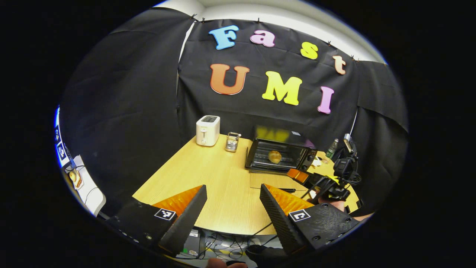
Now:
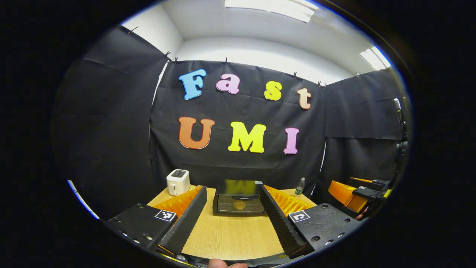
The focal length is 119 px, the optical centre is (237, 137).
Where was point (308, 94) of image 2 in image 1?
[343, 62]
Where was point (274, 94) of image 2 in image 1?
[310, 53]
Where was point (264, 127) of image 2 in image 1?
[299, 80]
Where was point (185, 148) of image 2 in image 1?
[217, 93]
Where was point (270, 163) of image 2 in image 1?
[303, 118]
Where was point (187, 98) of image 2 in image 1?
[220, 48]
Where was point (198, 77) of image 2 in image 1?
[230, 31]
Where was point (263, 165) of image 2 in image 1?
[296, 119]
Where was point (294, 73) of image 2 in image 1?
[328, 42]
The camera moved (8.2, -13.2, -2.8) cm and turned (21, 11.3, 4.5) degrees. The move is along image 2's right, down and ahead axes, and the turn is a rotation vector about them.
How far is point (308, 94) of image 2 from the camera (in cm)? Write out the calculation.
Match in image 1: (343, 62)
Lens distortion: too large to triangulate
Estimated depth ≈ 113.1 cm
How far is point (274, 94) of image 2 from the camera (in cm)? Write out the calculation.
Match in image 1: (310, 53)
Lens distortion: too large to triangulate
Estimated depth ≈ 111.3 cm
